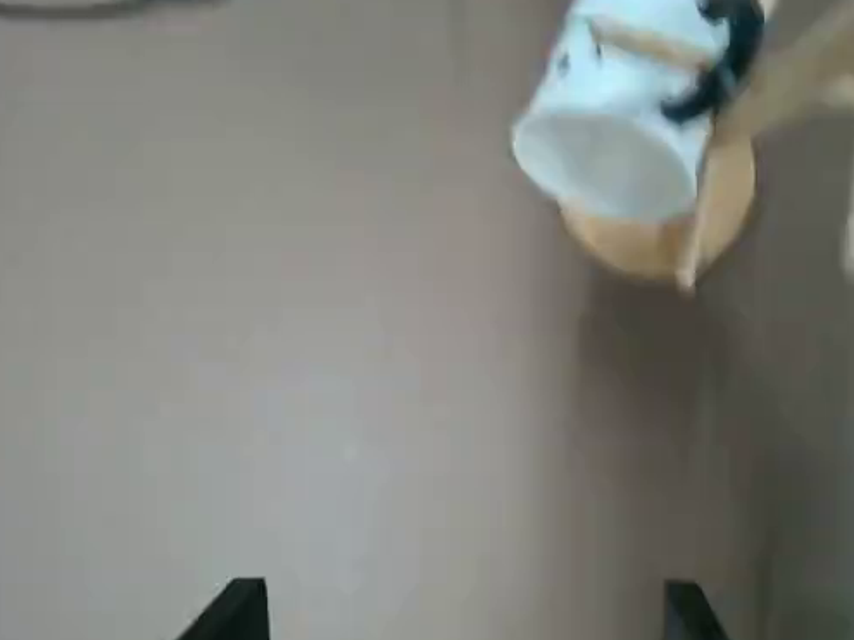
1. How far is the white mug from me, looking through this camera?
Relative to the camera, the white mug sits at a depth of 298 mm.
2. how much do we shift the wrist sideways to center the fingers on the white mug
Laterally, the white mug lies away from the gripper tips by 46 mm to the right.
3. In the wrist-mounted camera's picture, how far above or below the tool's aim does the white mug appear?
In the wrist camera image, the vertical offset of the white mug from the gripper's pointing line is 134 mm up.
